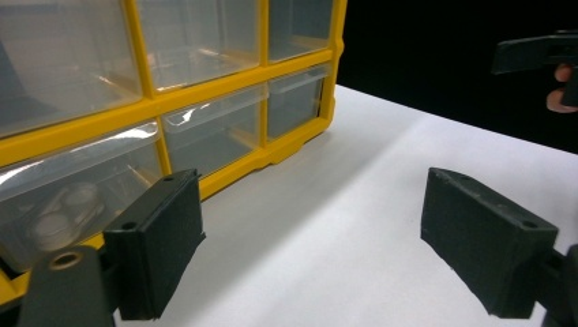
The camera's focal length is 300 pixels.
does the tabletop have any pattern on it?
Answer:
no, it's plain white with just a soft shadow across it.
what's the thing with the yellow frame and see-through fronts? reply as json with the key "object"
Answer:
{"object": "storage drawer organizer"}
Find the distance between pixel (221, 70) and the camera. Report lengths in metres. Reply in plain English.
Answer:
The scene depth at pixel (221, 70) is 0.261 m.
Which is farther from the spot the photo was taken from, pixel (341, 222) or pixel (94, 113)? Reply in plain English.
Answer:
In terms of distance to the camera, between pixel (341, 222) and pixel (94, 113) the larger belongs to pixel (341, 222).
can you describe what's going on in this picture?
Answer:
a robot gripper with two dark jaws is open over a plain white surface. a storage unit with clear compartments stands on the left, and part of a hand holding something black shows at the right edge. the background behind the table is black.
What's the depth to pixel (211, 282)? Report lengths in metres. Reply in plain English.
Answer:
Looking through the camera, pixel (211, 282) is about 0.228 m away.
Would you say the bottom drawer at (62, 205) sits under 0.09 m away from the camera? Return a boolean.
Answer:
False
